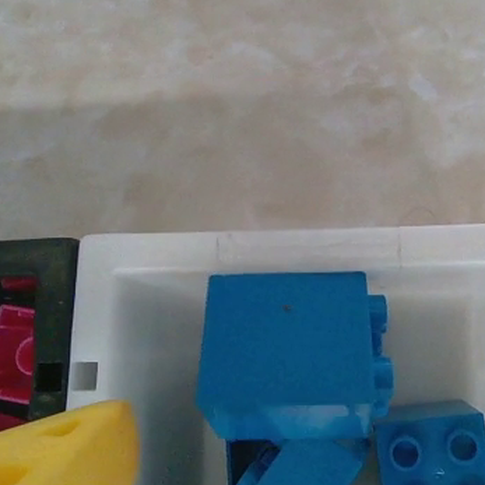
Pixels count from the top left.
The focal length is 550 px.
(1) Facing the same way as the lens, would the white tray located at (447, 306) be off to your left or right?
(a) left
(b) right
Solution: (b) right
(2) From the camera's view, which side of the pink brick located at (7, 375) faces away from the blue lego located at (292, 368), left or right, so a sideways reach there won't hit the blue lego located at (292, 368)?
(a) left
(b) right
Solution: (a) left
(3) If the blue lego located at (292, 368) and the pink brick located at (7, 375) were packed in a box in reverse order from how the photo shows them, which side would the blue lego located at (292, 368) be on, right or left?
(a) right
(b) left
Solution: (b) left
